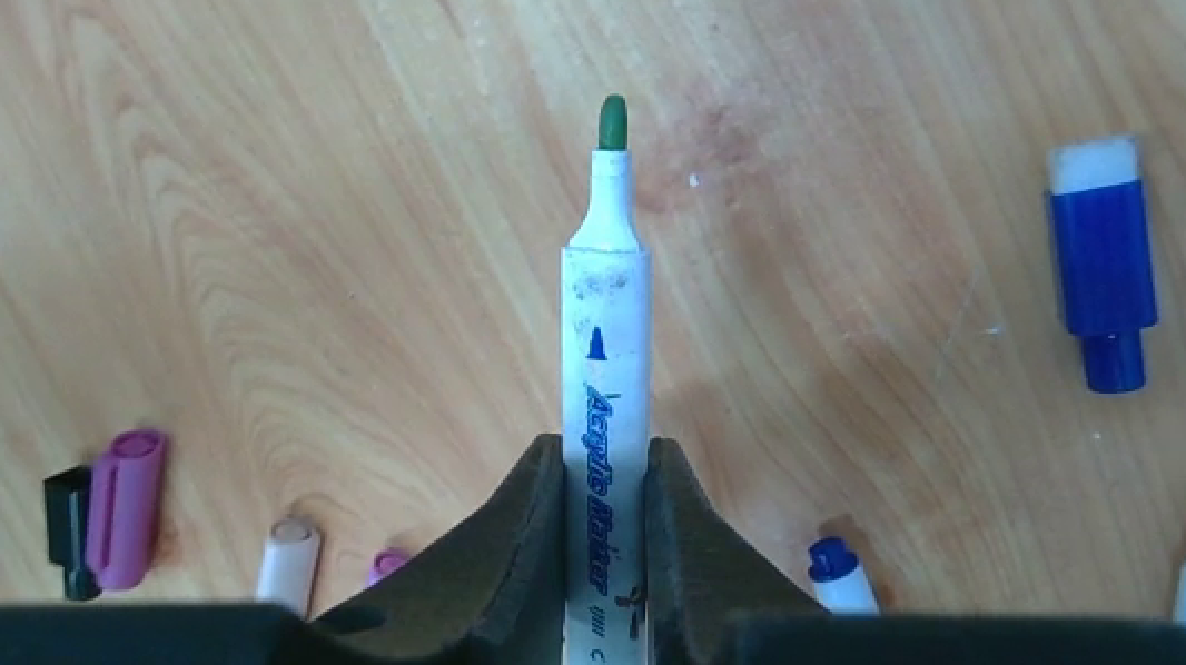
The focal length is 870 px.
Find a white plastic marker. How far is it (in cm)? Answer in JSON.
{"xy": [601, 263], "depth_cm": 11.6}
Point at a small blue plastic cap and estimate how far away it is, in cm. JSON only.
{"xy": [1111, 354], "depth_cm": 13.6}
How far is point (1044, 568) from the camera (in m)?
0.157
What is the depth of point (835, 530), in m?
0.167
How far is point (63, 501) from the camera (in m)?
0.212
